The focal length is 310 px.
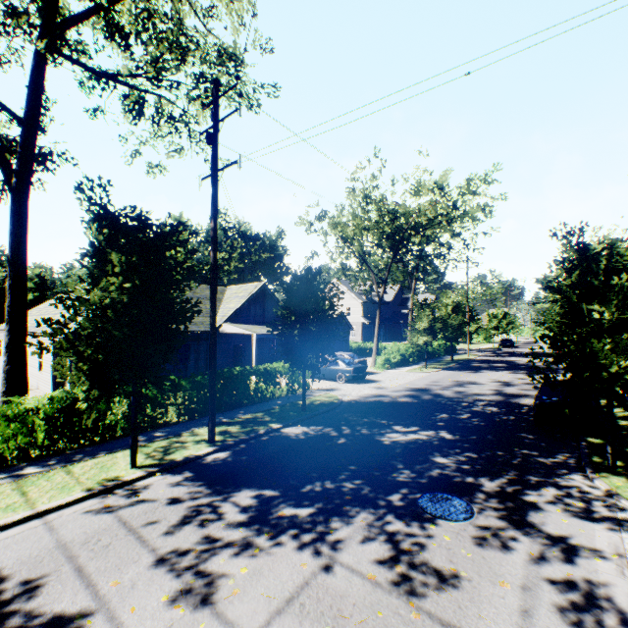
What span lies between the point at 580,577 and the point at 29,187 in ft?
57.6

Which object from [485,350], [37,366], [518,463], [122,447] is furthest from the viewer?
[485,350]

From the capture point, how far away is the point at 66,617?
4191 millimetres

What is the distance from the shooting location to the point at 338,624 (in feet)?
13.4

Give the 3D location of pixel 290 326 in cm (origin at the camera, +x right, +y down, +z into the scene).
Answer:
(-95, 51, 1298)

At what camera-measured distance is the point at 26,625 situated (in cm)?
409

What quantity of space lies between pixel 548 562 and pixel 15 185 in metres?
17.3

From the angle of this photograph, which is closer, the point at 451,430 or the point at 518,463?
the point at 518,463

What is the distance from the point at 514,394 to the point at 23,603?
20.2 meters

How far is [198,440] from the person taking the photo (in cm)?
1040

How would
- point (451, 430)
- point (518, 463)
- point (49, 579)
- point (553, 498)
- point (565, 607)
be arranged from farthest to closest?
point (451, 430) > point (518, 463) > point (553, 498) > point (49, 579) > point (565, 607)

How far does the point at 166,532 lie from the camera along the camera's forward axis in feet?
19.4

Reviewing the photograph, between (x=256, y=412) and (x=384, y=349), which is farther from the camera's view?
(x=384, y=349)

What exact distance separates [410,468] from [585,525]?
359 centimetres

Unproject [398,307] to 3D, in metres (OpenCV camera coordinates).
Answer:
(17.55, -1.32, 64.94)

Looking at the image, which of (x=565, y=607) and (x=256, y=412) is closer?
(x=565, y=607)

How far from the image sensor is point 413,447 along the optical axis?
9977 mm

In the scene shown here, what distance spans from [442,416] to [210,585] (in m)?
11.2

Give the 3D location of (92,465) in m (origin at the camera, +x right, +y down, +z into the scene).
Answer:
(-5.99, 4.10, 8.50)

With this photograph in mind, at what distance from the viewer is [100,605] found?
172 inches

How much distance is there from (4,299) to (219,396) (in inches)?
2162

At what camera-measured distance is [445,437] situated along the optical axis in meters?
11.0

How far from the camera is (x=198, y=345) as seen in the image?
24.1 m
